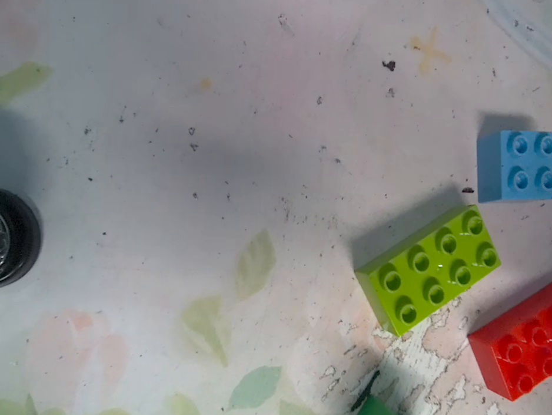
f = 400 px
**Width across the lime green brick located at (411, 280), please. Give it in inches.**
1.4 inches.

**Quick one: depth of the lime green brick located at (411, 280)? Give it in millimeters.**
184 millimeters.

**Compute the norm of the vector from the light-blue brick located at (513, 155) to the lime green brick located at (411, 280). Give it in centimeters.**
7.8 centimeters.

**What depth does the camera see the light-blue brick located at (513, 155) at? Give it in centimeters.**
19.5 centimeters.

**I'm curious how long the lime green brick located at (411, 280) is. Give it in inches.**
2.6 inches.

